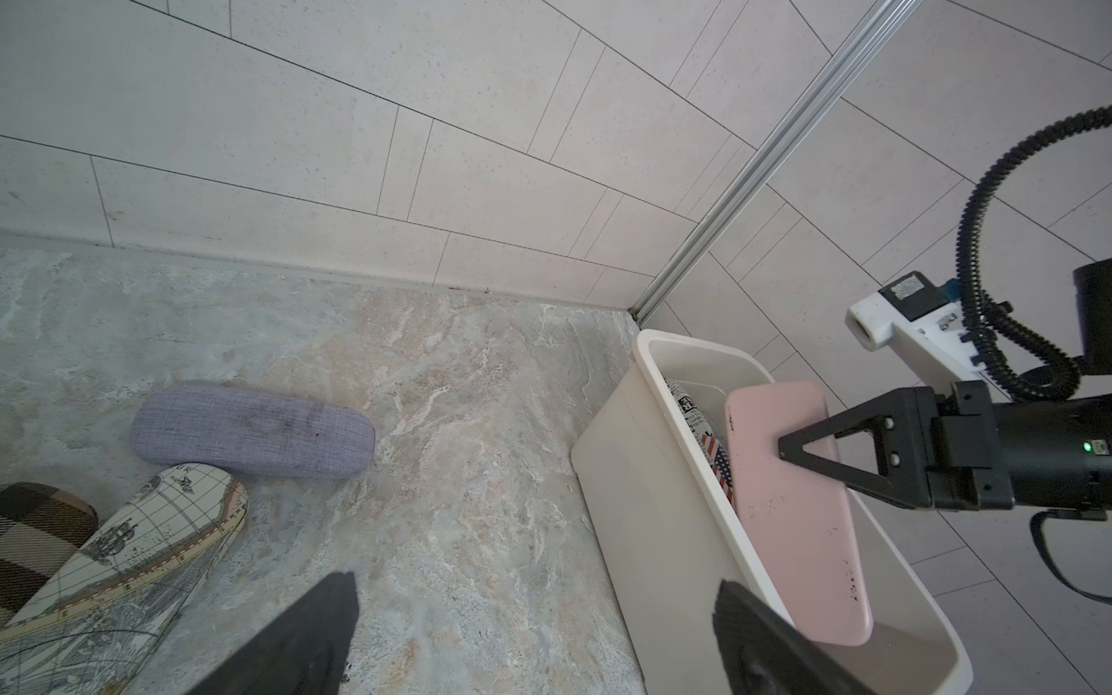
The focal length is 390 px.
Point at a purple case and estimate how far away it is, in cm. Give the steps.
Location: (252, 430)
Edge pixels: (248, 474), (259, 389)
Size in the image = √((259 - 248)² + (474 - 389)²) = 86 px
Actual size ≈ 6.4 cm
Depth = focal length × actual size / size in the image = 390 × 6.4 / 86 = 29.0 cm
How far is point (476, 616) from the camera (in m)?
0.320
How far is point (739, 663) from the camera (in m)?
0.080
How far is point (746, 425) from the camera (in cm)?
32.1
